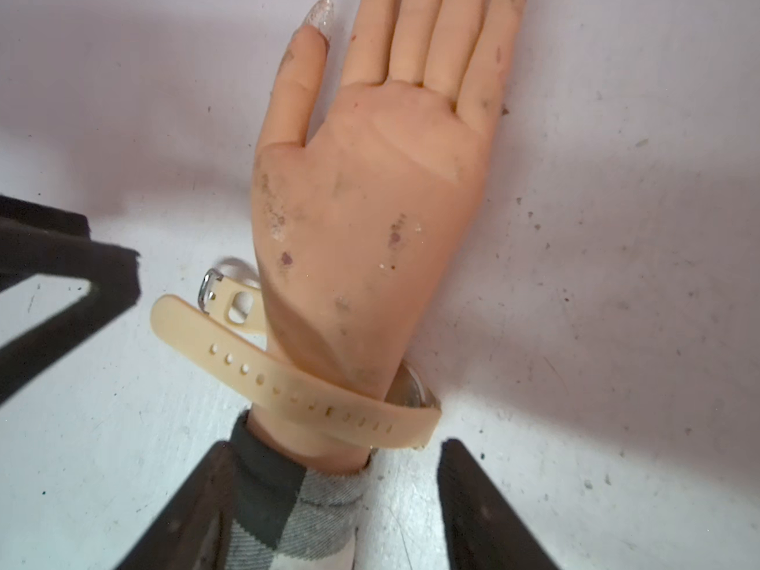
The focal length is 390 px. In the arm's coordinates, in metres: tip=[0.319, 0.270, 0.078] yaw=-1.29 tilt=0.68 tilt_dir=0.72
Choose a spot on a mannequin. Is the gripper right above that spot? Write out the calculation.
Mannequin: pixel (365, 195)
Going straight down, the gripper lands at: (372, 433)
Offset right in the picture: about -0.004 m
Offset up in the picture: about 0.070 m
Picture right, in the arm's axes = (cos(yaw), sin(yaw)) = (cos(-1.29), sin(-1.29)) = (0.277, -0.961)
Picture up, in the arm's axes = (-sin(yaw), cos(yaw)) = (0.961, 0.277)
Move = offset right * picture right + offset up * picture up = -0.004 * (0.277, -0.961) + 0.070 * (0.961, 0.277) = (0.066, 0.023) m
New position = tip + move = (0.319, 0.270) + (0.066, 0.023) = (0.385, 0.293) m
Distance to move = sqrt(0.066^2 + 0.023^2) = 0.070 m
Lined up (within 0.02 m)? 0.070 >= 0.02, so no
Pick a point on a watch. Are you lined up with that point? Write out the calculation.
Watch: pixel (288, 387)
Going straight down, the gripper lands at: (372, 433)
Offset right in the picture: about -0.023 m
Offset up in the picture: about 0.013 m
Picture right, in the arm's axes = (cos(yaw), sin(yaw)) = (cos(-1.29), sin(-1.29)) = (0.277, -0.961)
Picture up, in the arm's axes = (-sin(yaw), cos(yaw)) = (0.961, 0.277)
Move = offset right * picture right + offset up * picture up = -0.023 * (0.277, -0.961) + 0.013 * (0.961, 0.277) = (0.006, 0.026) m
New position = tip + move = (0.319, 0.270) + (0.006, 0.026) = (0.325, 0.296) m
Distance to move = sqrt(0.006^2 + 0.026^2) = 0.027 m
Lined up (within 0.02 m)? 0.027 >= 0.02, so no
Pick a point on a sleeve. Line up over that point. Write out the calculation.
Sleeve: pixel (288, 519)
Going straight down, the gripper lands at: (372, 433)
Offset right in the picture: about -0.029 m
Offset up in the picture: about -0.029 m
Picture right, in the arm's axes = (cos(yaw), sin(yaw)) = (cos(-1.29), sin(-1.29)) = (0.277, -0.961)
Picture up, in the arm's axes = (-sin(yaw), cos(yaw)) = (0.961, 0.277)
Move = offset right * picture right + offset up * picture up = -0.029 * (0.277, -0.961) + (-0.029) * (0.961, 0.277) = (-0.036, 0.020) m
New position = tip + move = (0.319, 0.270) + (-0.036, 0.020) = (0.283, 0.290) m
Distance to move = sqrt((-0.036)^2 + 0.020^2) = 0.041 m
Lined up before the move (within 0.02 m)? 0.041 >= 0.02, so no
